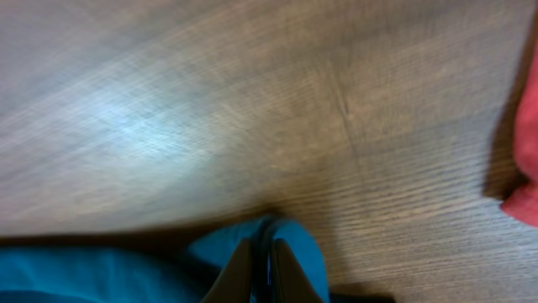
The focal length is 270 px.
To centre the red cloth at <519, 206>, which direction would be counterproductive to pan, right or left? left
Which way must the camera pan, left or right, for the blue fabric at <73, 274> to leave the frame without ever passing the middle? right
